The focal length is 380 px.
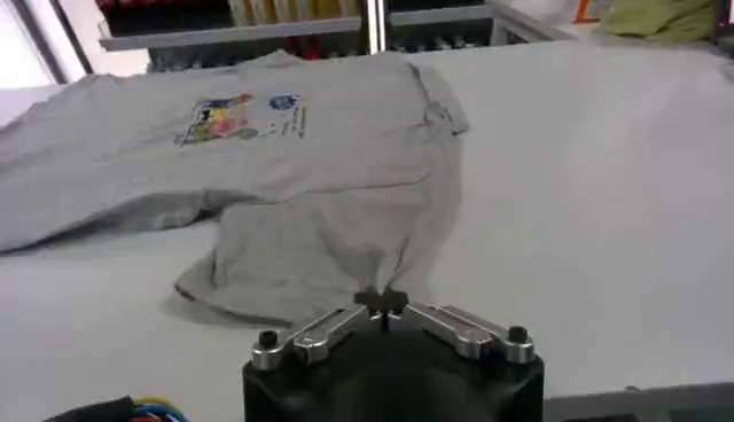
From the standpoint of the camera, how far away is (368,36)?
121.8cm

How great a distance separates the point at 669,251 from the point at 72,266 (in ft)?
1.380

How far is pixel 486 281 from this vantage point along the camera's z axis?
9.55 inches

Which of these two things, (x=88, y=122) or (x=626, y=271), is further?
(x=88, y=122)

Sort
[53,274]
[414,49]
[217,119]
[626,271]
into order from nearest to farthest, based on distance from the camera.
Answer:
[626,271] < [53,274] < [217,119] < [414,49]

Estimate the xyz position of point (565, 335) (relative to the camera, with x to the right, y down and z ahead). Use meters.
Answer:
(0.107, 0.065, 0.208)

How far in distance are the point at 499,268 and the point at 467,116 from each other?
24.0cm

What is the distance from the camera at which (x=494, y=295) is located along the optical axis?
0.234 m

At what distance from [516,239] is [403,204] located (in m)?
0.091

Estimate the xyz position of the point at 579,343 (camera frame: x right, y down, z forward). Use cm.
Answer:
(11.3, 6.8, 20.4)

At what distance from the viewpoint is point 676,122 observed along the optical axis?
39.4cm

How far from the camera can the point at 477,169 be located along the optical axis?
13.64 inches

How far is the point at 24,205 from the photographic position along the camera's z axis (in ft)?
1.119

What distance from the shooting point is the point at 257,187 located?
338 millimetres

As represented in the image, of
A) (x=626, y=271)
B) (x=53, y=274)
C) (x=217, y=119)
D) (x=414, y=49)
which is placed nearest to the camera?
(x=626, y=271)

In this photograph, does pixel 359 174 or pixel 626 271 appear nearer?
pixel 626 271

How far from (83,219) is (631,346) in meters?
0.396

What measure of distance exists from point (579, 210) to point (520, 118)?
0.551ft

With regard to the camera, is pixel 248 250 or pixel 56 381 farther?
pixel 248 250

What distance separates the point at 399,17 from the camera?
4.005ft

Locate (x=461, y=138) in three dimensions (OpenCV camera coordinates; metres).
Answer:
(0.093, -0.083, 0.393)

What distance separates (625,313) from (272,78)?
0.545 meters

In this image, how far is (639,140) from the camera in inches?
14.53
